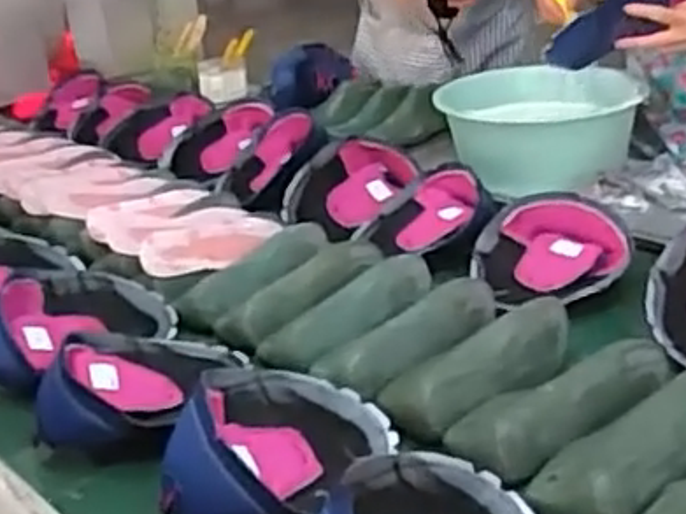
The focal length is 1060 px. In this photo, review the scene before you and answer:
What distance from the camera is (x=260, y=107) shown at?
71.21 inches

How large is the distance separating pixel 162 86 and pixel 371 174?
2.871ft

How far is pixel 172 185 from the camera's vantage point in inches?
62.27

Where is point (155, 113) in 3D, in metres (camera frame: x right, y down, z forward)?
(-0.358, -0.274, 1.992)

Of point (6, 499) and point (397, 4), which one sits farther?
point (397, 4)

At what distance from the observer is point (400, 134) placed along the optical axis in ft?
5.910

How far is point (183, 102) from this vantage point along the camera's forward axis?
1962 millimetres

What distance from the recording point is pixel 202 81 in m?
2.265

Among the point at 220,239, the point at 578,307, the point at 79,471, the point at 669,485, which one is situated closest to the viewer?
the point at 669,485

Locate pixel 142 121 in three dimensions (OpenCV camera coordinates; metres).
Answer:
(-0.379, -0.256, 1.982)

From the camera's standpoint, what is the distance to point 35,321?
120.4 cm

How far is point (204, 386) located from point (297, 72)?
1192 mm

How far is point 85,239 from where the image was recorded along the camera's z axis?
1.475 m

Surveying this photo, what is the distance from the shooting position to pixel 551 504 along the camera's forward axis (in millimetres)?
872

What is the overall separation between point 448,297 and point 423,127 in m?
0.723

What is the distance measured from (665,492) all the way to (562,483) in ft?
0.266

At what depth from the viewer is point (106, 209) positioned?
1481 mm

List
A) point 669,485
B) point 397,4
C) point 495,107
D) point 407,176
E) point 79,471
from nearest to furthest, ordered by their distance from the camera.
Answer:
1. point 669,485
2. point 79,471
3. point 407,176
4. point 495,107
5. point 397,4

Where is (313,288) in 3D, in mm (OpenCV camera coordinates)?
(-34, 35, 1222)

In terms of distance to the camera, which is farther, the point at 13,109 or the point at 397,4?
the point at 13,109

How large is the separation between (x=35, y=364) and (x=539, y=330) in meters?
0.536

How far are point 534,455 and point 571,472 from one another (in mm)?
52

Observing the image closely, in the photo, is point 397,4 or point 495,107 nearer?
point 495,107
